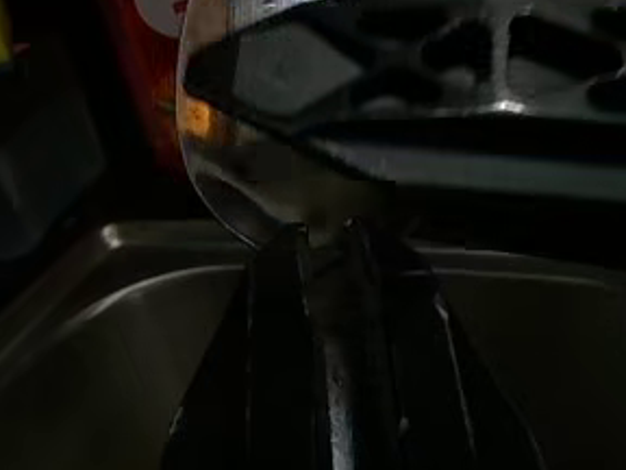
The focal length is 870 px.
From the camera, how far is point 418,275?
84 mm

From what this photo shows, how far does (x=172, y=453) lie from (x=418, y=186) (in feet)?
0.12

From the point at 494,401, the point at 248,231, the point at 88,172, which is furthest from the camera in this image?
the point at 88,172

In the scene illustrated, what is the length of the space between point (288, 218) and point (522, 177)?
0.112 ft

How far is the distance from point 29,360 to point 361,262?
1.439ft

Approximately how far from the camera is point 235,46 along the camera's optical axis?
10.1 centimetres

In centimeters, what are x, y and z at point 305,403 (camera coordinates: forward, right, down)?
(7.5, -0.1, 1.4)

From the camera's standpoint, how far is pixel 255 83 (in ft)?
0.32

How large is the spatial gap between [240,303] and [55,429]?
449mm

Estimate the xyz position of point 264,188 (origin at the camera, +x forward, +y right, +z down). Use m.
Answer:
(0.111, -0.006, -0.006)

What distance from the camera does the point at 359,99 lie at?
9.1cm

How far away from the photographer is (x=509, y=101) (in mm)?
86

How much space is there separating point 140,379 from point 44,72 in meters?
0.20

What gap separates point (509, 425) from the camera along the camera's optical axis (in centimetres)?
7.5

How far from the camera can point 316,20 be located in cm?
9.8

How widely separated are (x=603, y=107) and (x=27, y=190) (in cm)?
49.2

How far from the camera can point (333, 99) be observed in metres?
0.09

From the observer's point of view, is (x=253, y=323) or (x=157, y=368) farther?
(x=157, y=368)

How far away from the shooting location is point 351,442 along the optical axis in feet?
0.24

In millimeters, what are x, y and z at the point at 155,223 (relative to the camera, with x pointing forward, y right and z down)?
(559, -102, -8)

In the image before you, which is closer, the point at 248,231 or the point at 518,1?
the point at 518,1

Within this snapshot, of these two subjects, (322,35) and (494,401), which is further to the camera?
(322,35)

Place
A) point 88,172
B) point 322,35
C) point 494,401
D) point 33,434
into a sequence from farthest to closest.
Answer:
point 88,172 → point 33,434 → point 322,35 → point 494,401
